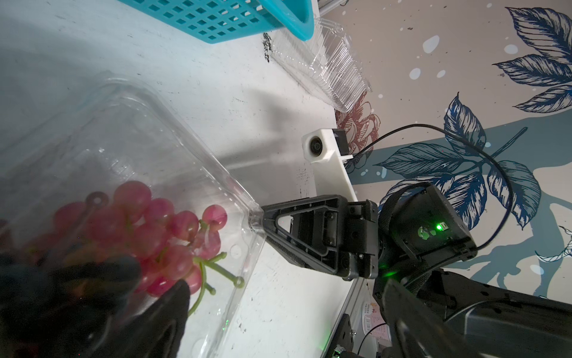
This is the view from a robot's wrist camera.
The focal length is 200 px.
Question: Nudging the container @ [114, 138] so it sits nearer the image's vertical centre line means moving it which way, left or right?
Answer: Right.

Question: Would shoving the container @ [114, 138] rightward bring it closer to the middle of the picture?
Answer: Yes.

